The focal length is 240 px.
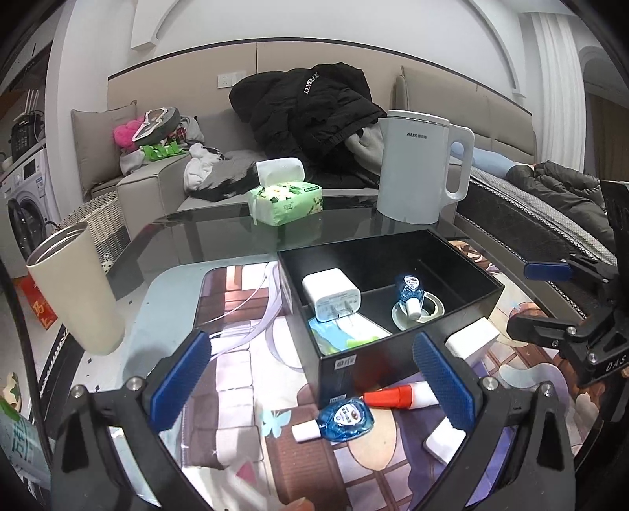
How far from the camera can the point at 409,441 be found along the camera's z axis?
0.426ft

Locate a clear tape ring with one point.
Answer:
(438,305)

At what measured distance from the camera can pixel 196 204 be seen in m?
0.812

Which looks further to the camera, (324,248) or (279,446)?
(324,248)

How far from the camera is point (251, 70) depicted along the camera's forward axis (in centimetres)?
105.6

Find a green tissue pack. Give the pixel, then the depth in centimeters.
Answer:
[287,200], 41.0 centimeters

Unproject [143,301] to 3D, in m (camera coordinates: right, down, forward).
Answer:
(-0.222, 0.052, 0.256)

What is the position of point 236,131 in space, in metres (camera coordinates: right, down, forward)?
(-0.421, -0.712, 1.135)

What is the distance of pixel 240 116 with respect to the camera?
103.2 cm

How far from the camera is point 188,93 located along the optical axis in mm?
1030

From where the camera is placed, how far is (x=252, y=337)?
0.724 feet

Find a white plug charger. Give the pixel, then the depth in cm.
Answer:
(332, 295), 20.2 cm

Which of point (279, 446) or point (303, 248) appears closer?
point (279, 446)

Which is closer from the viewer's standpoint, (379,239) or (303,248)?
(303,248)

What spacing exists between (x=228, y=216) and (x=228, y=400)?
15.67 inches

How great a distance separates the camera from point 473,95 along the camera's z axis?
122.0 cm

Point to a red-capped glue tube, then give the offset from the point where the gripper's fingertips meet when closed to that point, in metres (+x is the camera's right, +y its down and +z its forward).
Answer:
[401, 395], offset (0.065, 0.063, 0.018)

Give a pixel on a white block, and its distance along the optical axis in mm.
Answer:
[472, 340], 155 mm

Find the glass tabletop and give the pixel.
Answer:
(220, 232)

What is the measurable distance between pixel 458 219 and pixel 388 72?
106.0cm

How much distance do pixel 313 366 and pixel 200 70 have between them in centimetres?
160.1

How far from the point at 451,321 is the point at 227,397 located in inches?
7.16

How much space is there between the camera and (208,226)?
0.446 m
